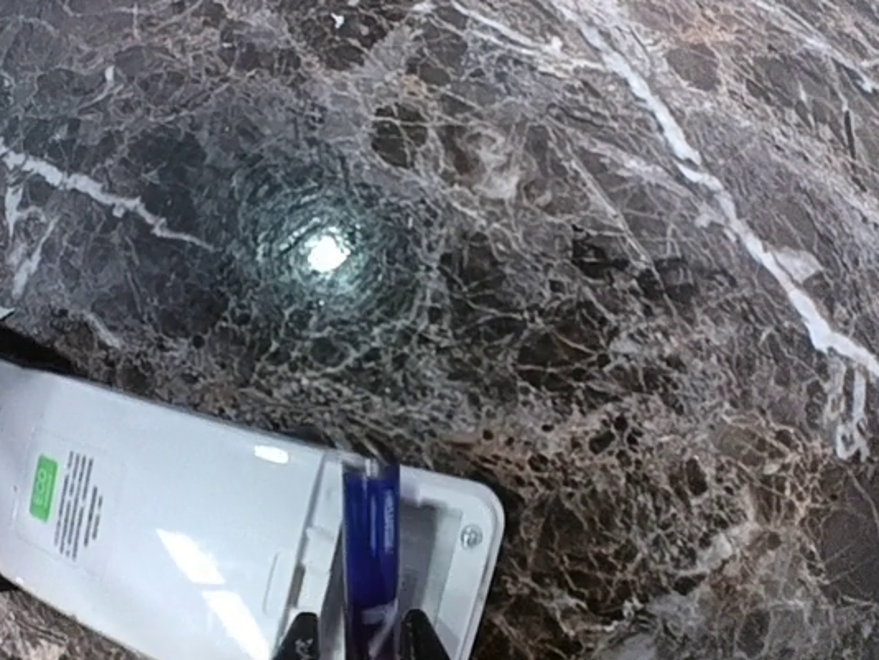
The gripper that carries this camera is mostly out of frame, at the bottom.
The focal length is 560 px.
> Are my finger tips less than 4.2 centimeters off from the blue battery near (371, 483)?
yes
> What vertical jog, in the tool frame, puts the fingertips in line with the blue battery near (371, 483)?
2.5 centimeters up
